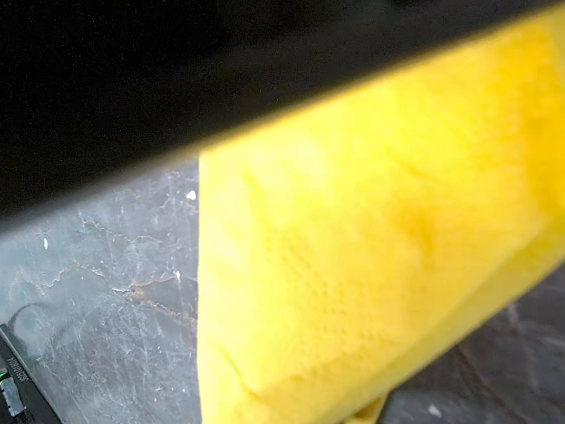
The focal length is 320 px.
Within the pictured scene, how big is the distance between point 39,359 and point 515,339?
366mm

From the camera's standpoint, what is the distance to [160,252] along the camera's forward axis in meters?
0.140

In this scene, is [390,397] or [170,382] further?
[170,382]

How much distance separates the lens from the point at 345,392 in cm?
8.0

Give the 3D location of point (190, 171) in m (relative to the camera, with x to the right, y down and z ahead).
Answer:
(-0.033, -0.014, 0.118)

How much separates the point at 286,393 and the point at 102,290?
5.54 inches

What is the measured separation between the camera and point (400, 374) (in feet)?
0.250

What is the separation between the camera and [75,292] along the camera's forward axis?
8.32 inches

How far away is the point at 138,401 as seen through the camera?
18.0cm

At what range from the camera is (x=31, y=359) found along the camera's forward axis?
315 millimetres

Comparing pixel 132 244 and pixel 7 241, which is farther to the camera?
pixel 7 241

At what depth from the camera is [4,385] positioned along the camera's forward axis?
32.6cm

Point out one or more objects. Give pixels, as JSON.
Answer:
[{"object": "folded paper napkin", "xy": [372, 266]}]

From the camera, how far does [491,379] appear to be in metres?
0.065

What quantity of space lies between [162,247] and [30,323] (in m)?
0.243

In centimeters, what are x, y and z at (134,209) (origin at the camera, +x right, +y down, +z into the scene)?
(-6.6, -0.1, 14.8)

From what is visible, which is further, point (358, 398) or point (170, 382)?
point (170, 382)
